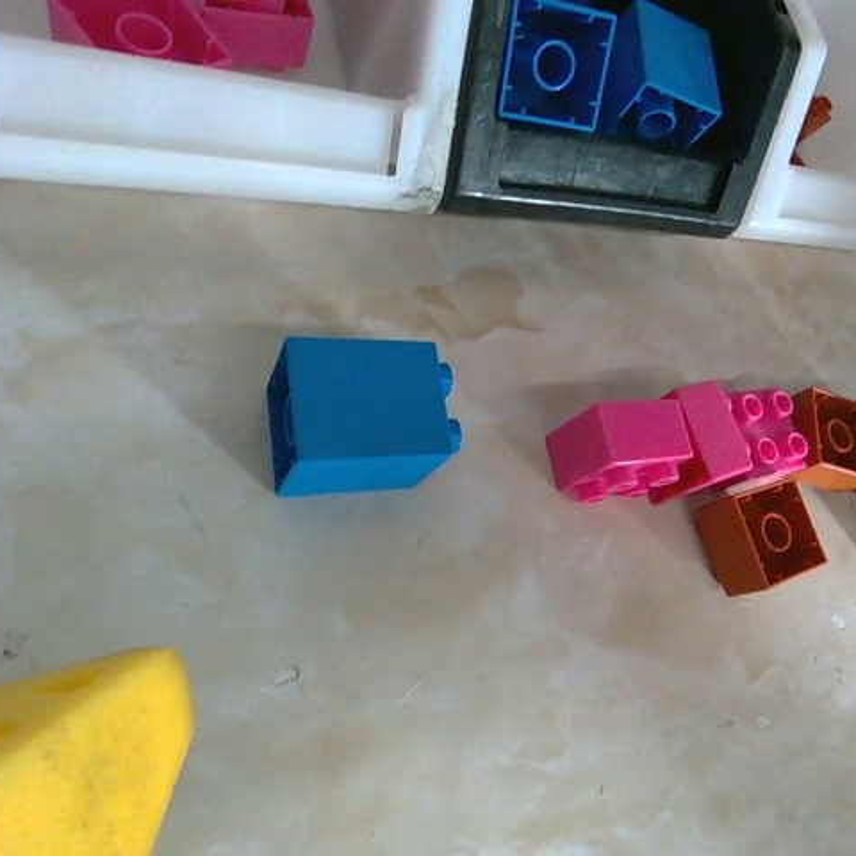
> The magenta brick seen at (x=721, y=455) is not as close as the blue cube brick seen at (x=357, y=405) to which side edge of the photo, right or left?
left
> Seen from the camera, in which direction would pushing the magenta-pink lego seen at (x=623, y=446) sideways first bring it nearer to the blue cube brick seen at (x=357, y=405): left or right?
left
